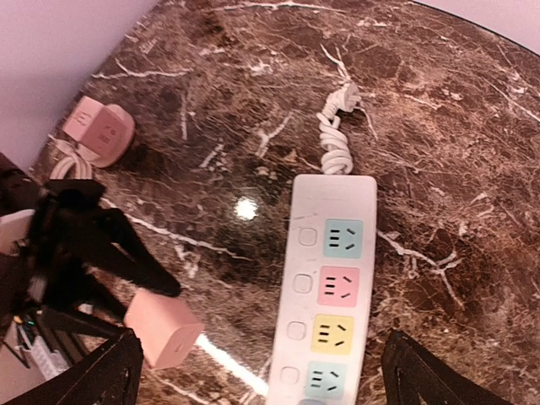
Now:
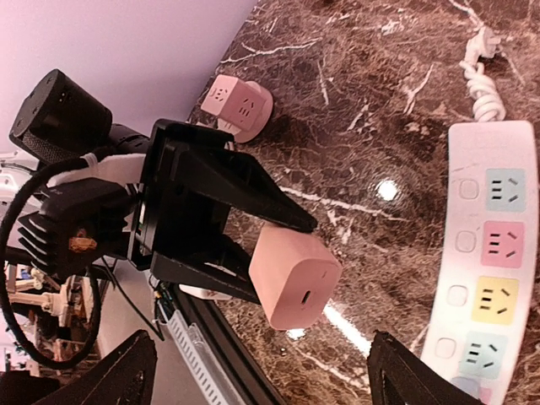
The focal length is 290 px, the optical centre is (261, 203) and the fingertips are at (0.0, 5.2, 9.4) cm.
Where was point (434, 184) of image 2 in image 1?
[277, 227]
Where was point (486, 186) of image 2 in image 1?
[324, 234]
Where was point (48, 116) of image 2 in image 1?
out of view
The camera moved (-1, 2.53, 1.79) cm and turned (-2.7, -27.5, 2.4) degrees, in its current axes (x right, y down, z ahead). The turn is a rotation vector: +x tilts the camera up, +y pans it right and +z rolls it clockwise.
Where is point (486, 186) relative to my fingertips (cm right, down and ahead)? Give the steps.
In image 1: (324, 234)
Lens distortion: too large to triangulate
Depth ≈ 17.9 cm
Right of the camera ≈ 17.5 cm
Down from the camera ≈ -1.4 cm
From the fingertips = (right, down, depth) - fingertips = (17.5, -1.4, 17.9) - (0.0, 5.2, 9.4) = (17.5, -6.6, 8.5) cm
If I closed now, would that point be between the fingertips? no
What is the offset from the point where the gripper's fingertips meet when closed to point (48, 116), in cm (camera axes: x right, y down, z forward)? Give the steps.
In image 1: out of view, so can't triangulate
Depth ≈ 14.4 cm
Right of the camera ≈ -13.6 cm
Down from the camera ≈ -5.6 cm
From the fingertips = (right, down, depth) - fingertips = (-13.6, -5.6, 14.4) - (0.0, 5.2, 9.4) = (-13.6, -10.8, 5.0) cm
If I closed now, would that point be between the fingertips? no
